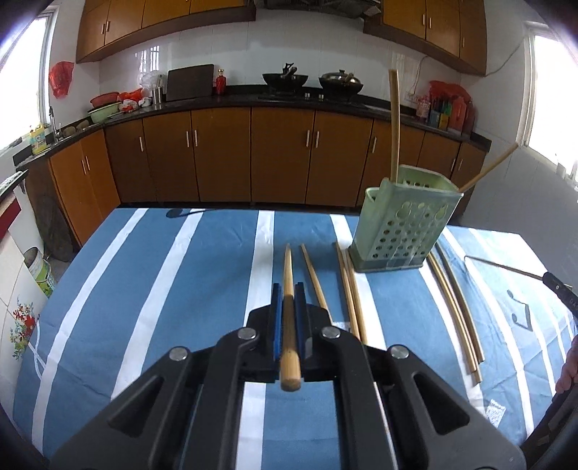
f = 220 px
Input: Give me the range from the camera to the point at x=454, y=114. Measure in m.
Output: About 1.24 metres
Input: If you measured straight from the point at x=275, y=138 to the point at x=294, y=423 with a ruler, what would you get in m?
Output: About 1.34 metres
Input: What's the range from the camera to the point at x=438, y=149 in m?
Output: About 1.26 metres
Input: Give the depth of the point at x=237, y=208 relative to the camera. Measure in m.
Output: About 1.57 metres
